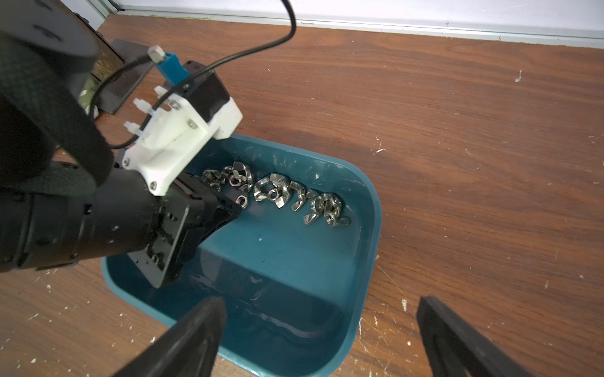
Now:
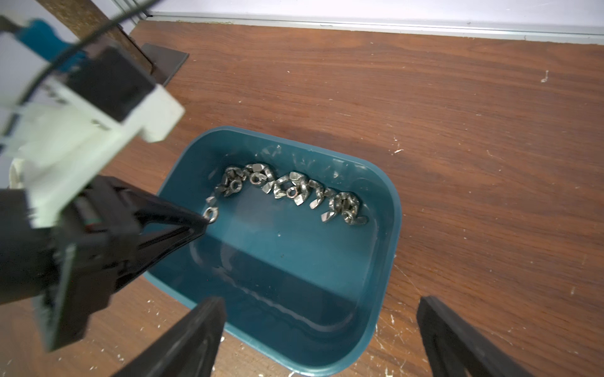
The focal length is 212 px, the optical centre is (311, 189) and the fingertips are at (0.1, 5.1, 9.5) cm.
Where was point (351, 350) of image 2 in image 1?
[334, 355]
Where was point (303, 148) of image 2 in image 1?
[283, 149]
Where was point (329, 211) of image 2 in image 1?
[311, 213]
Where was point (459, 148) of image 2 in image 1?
[438, 146]
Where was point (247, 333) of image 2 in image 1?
[223, 345]
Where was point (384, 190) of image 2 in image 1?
[365, 191]
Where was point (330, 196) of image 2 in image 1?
[312, 197]
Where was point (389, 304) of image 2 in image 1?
[372, 305]
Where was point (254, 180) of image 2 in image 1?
[234, 182]
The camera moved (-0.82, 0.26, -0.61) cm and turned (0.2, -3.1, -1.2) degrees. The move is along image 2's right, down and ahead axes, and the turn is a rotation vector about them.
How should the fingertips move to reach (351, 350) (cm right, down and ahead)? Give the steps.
Match in image 1: (334, 355)
Lens distortion: small
Without the rotation = (334, 355) rotated by (-0.2, 3.1, 1.2) degrees = (342, 358)
Shift in x = 342 - 351 = -9 px, too small to triangulate
Depth by eye ~ 14.8 cm
Right of the camera ~ 2.8 cm
Down from the camera ~ 10.5 cm
From the fingertips = (right, down, depth) - fingertips = (2.8, 10.5, 14.8) - (0.1, 5.1, 9.5) = (2.7, 5.4, 5.3) cm
Would the fingertips close on that exact spot? no
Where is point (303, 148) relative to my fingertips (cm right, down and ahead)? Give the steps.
Match in image 1: (283, 149)
Lens distortion: small
Without the rotation = (283, 149) rotated by (-0.2, 3.1, 1.2) degrees = (295, 150)
Shift in x = 295 - 303 = -8 px, too small to triangulate
Depth by eye ~ 21.5 cm
Right of the camera ~ -0.7 cm
Down from the camera ~ -3.9 cm
From the fingertips = (right, down, depth) - fingertips = (-0.7, -3.9, 21.5) - (0.1, 5.1, 9.5) = (-0.8, -9.0, 12.0) cm
Would the fingertips close on that exact spot? no
